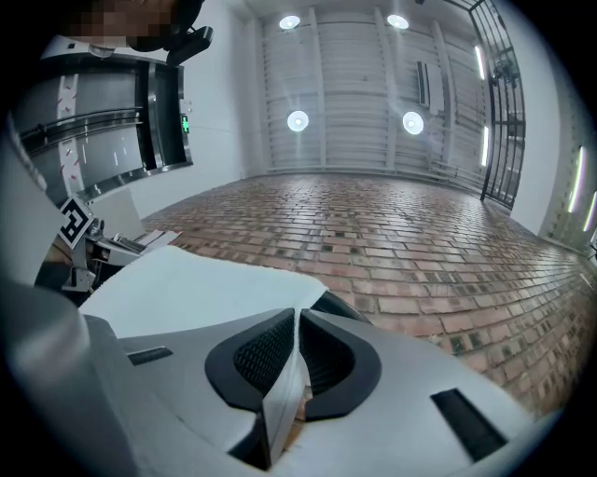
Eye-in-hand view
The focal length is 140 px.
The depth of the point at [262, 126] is 3.36 m.
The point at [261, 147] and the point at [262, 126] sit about 0.68 m from each other.
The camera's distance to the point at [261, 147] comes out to 3.52 m.
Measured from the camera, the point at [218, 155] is 2.53 m away.
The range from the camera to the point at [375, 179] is 2.32 m.
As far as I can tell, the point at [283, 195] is 1.39 m from the camera.
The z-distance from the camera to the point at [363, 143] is 3.33 m.
